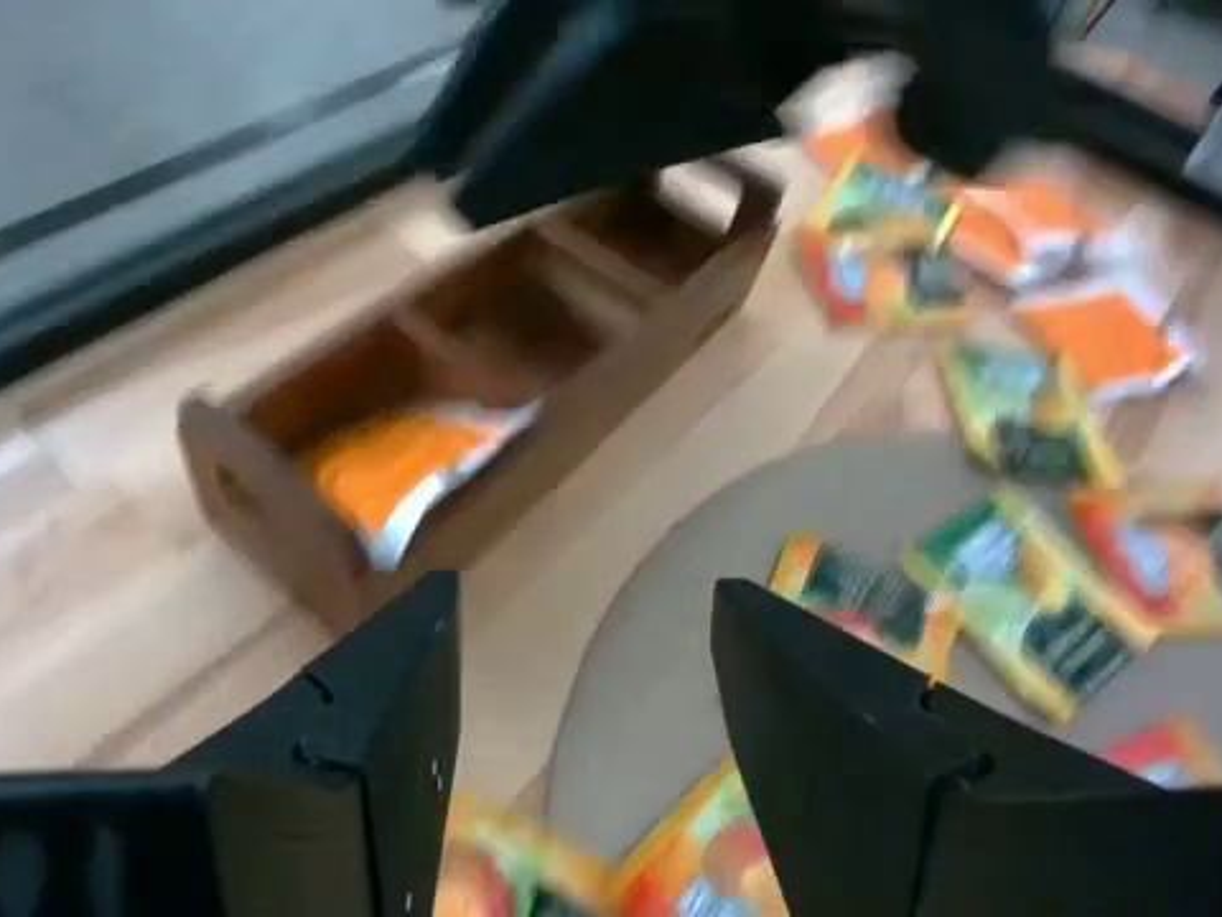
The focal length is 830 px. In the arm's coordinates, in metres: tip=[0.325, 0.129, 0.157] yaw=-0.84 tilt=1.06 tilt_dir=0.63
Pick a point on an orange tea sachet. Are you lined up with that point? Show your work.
Orange tea sachet: pixel (418, 464)
Where the gripper would land, going straight down: (468, 885)
Error right in the image: about -0.024 m
Error up in the image: about 0.106 m
Image right, in the arm's axes = (cos(yaw), sin(yaw)) = (cos(-0.84), sin(-0.84)) = (0.667, -0.745)
Image up, in the arm's axes = (-sin(yaw), cos(yaw)) = (0.745, 0.667)
Move = error right * image right + error up * image up = -0.024 * (0.667, -0.745) + 0.106 * (0.745, 0.667) = (0.063, 0.089) m
Target = tip + move = (0.325, 0.129) + (0.063, 0.089) = (0.388, 0.218) m
Distance to move = sqrt(0.063^2 + 0.089^2) = 0.109 m
Lined up (within 0.02 m)? 0.109 >= 0.02, so no
